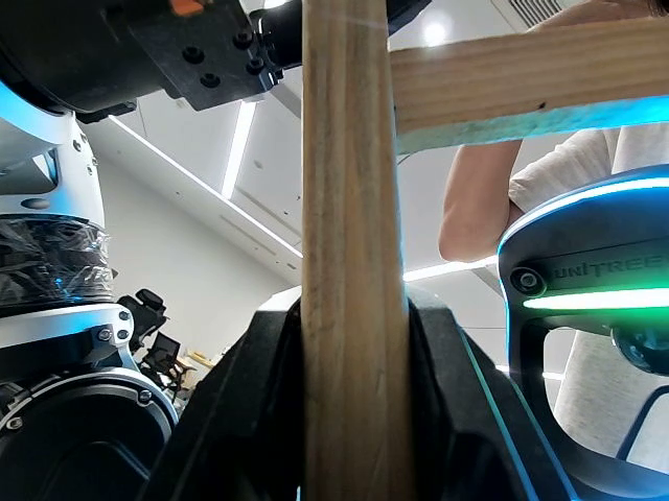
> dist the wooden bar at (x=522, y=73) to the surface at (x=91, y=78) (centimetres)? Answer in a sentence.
The segment joining the wooden bar at (x=522, y=73) and the surface at (x=91, y=78) has a length of 13.6 cm.
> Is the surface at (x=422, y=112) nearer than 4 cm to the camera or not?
no
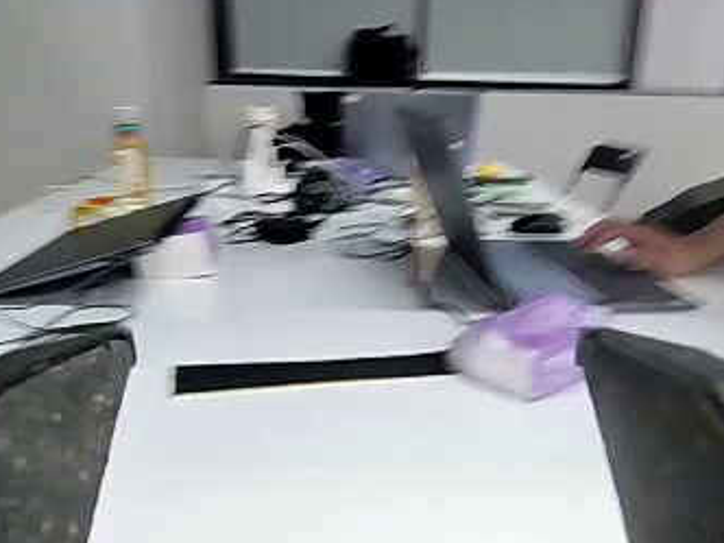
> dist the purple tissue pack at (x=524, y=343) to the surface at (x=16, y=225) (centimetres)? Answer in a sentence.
The segment joining the purple tissue pack at (x=524, y=343) and the surface at (x=16, y=225) has a length of 95.5 cm.
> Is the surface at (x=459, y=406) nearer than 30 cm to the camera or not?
no
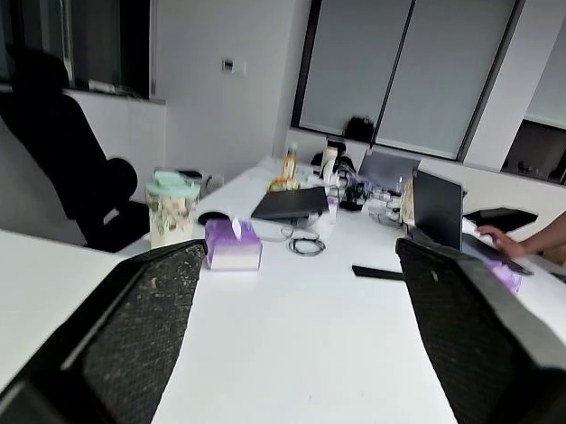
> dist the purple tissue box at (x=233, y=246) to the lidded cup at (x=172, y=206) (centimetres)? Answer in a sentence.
The segment joining the purple tissue box at (x=233, y=246) and the lidded cup at (x=172, y=206) has a length of 12.6 cm.
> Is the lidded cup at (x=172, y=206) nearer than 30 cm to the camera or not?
no
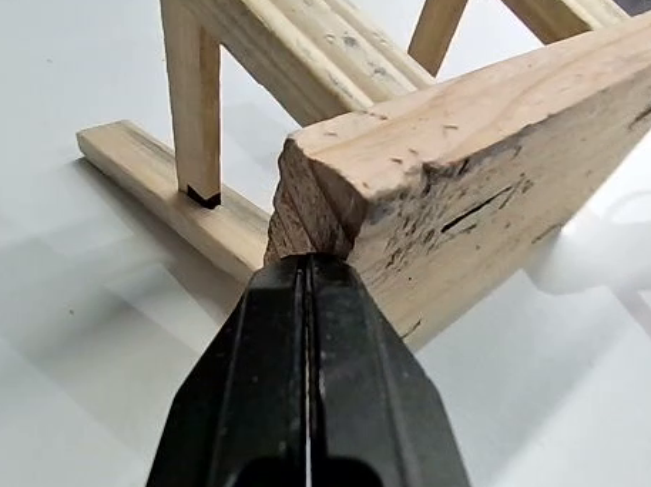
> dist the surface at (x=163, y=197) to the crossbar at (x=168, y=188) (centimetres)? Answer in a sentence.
The segment joining the surface at (x=163, y=197) and the crossbar at (x=168, y=188) has a length of 0.7 cm.
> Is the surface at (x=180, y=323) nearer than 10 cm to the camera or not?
no
